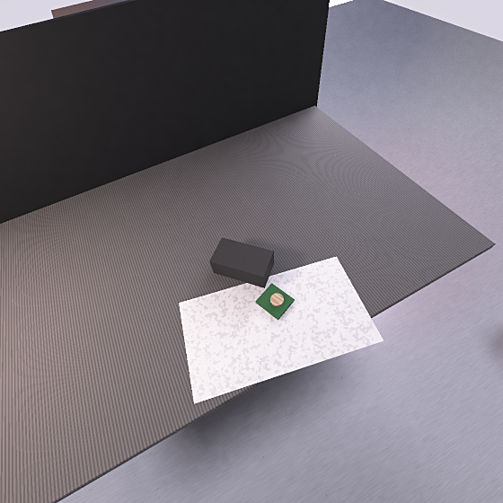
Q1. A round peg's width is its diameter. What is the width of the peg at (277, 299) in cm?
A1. 3.9

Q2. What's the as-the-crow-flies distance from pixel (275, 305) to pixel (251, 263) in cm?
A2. 14.3

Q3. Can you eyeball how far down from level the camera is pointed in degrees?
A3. 56

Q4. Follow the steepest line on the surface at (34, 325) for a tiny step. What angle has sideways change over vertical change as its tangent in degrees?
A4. 90

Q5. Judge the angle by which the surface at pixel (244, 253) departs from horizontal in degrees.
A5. 0

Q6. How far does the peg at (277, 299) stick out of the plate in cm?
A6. 0.8

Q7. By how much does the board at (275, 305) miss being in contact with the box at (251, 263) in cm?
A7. 0.9

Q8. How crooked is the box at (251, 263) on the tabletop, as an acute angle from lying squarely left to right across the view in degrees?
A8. 21

